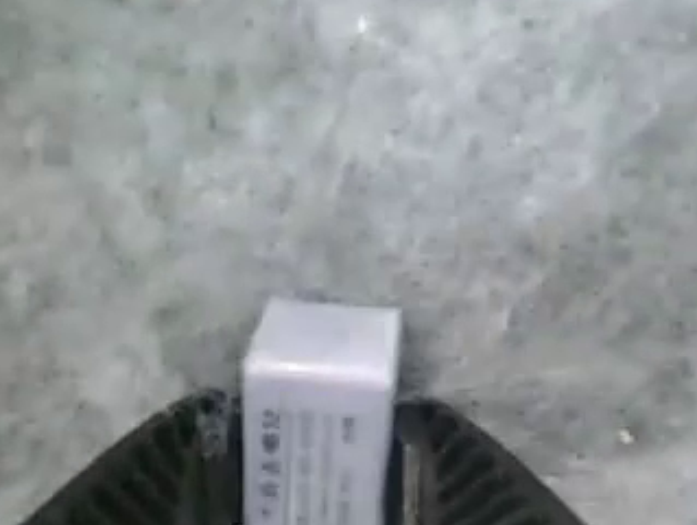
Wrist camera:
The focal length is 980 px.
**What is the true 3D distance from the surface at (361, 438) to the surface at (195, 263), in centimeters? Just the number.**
4.5

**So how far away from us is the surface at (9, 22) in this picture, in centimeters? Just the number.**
13.9

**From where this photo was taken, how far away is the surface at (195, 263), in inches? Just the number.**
5.9

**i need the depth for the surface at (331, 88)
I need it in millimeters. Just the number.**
140

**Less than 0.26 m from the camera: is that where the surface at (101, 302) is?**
yes

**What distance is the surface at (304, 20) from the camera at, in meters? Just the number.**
0.136

